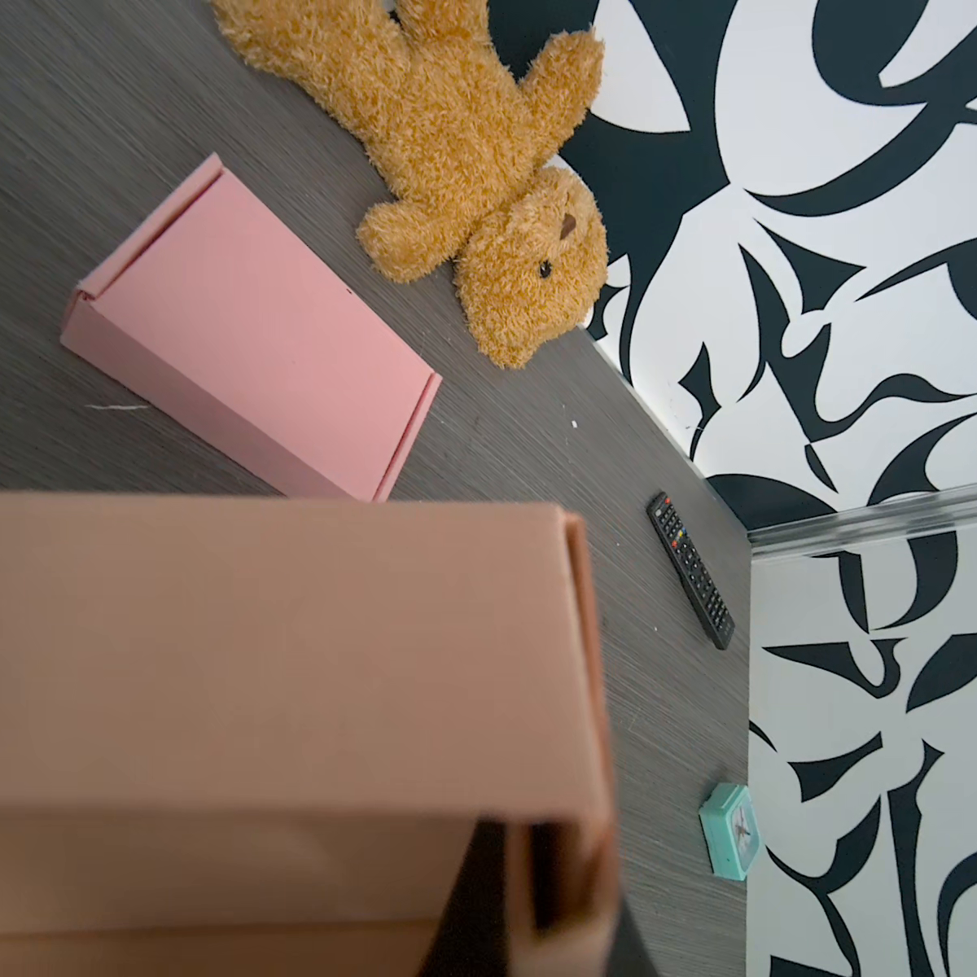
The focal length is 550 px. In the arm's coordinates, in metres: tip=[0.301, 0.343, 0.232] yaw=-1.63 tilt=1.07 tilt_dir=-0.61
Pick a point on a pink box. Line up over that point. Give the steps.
Pink box: pixel (216, 317)
Where the gripper would land: (184, 757)
Gap right in the picture ≈ -0.034 m, ignoring height (the point only appears right of the landing spot because of the viewpoint)
Gap up in the picture ≈ 0.179 m
Picture right, in the arm's axes = (cos(yaw), sin(yaw)) = (cos(-1.63), sin(-1.63)) = (-0.059, -0.998)
Picture up, in the arm's axes = (-sin(yaw), cos(yaw)) = (0.998, -0.059)
Move = gap right · picture right + gap up · picture up = -0.034 · (-0.059, -0.998) + 0.179 · (0.998, -0.059) = (0.181, 0.023) m
New position = tip + move = (0.301, 0.343) + (0.181, 0.023) = (0.482, 0.366) m
Length of the move = √(0.181² + 0.023²) = 0.182 m
Lined up before the move (within 0.02 m)? 0.182 ≥ 0.02, so no
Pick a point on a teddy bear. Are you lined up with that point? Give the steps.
Teddy bear: pixel (461, 133)
Where the gripper would land: (184, 757)
Gap right in the picture ≈ 0.075 m
Gap up in the picture ≈ 0.366 m
Picture right, in the arm's axes = (cos(yaw), sin(yaw)) = (cos(-1.63), sin(-1.63)) = (-0.059, -0.998)
Picture up, in the arm's axes = (-sin(yaw), cos(yaw)) = (0.998, -0.059)
Move = gap right · picture right + gap up · picture up = 0.075 · (-0.059, -0.998) + 0.366 · (0.998, -0.059) = (0.361, -0.096) m
New position = tip + move = (0.301, 0.343) + (0.361, -0.096) = (0.662, 0.247) m
Length of the move = √(0.361² + (-0.096)²) = 0.374 m
Lined up (within 0.02 m)? 0.374 ≥ 0.02, so no
